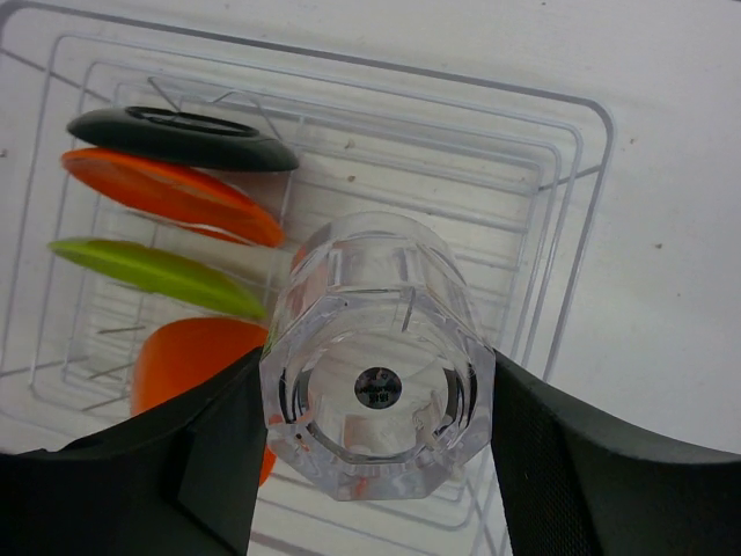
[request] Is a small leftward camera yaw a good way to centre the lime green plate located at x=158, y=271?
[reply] yes
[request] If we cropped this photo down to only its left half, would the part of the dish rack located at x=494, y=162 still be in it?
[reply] no
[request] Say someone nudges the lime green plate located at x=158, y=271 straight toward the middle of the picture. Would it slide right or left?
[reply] right
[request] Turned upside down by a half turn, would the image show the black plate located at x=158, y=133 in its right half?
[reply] yes
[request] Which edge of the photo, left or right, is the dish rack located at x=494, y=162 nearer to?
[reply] right
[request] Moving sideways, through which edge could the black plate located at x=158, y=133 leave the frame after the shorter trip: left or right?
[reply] left
